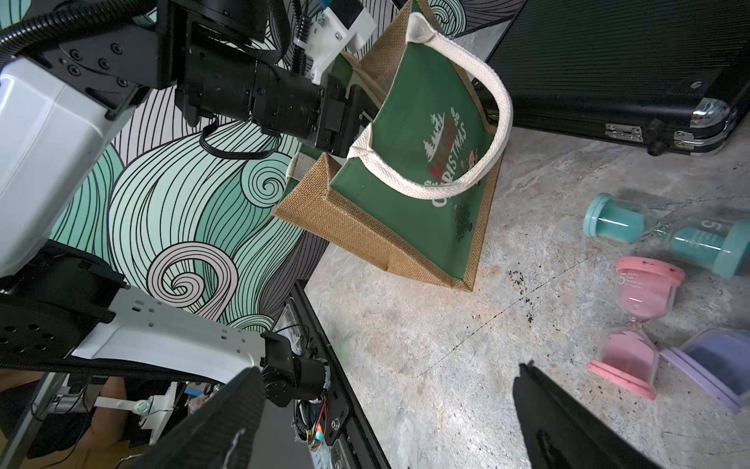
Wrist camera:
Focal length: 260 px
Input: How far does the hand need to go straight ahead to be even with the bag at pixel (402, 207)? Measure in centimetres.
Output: 20.5
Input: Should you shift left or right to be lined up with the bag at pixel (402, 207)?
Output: right
